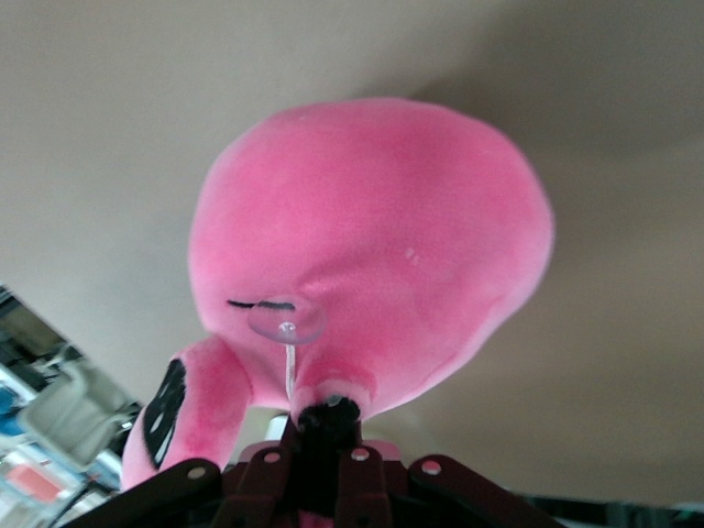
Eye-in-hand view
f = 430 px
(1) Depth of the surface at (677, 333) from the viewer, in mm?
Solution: 472 mm
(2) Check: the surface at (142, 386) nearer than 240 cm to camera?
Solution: Yes
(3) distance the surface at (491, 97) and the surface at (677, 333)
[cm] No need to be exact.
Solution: 34 cm
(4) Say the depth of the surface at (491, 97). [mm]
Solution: 395 mm
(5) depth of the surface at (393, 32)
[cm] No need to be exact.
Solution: 39 cm
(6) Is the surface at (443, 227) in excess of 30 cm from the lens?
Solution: No
